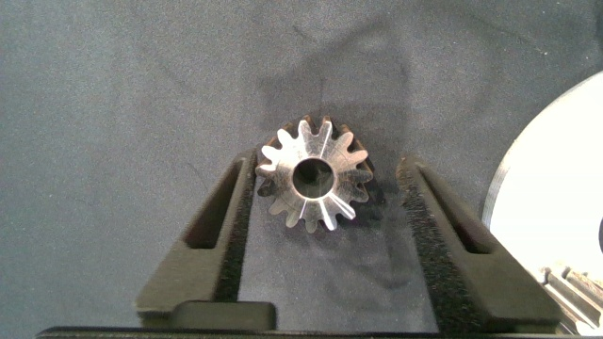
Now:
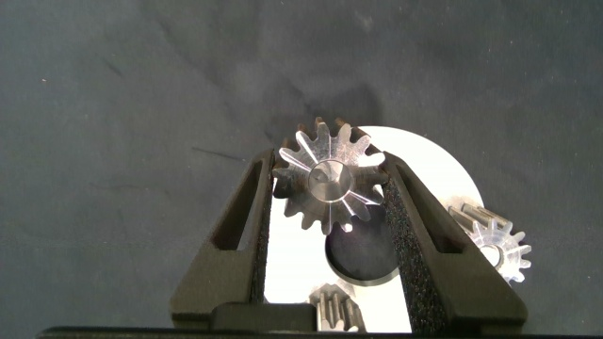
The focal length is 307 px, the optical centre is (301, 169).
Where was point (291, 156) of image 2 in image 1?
moved
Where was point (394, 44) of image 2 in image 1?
out of view
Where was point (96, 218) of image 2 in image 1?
[284, 86]
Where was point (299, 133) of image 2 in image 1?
moved
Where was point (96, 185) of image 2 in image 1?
[302, 36]
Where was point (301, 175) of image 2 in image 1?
moved
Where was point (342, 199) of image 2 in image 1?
moved
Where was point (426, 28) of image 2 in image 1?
out of view
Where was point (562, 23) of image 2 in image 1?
out of view
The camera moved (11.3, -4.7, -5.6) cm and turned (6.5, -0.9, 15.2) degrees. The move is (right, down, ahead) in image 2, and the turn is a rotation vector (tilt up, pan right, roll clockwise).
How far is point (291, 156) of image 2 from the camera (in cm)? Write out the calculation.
In image 1: it moved, so can't triangulate
Depth by eye ~ 11.1 cm
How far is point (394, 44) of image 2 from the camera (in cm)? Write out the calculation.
In image 1: out of view, so can't triangulate
Depth by eye ~ 16.7 cm
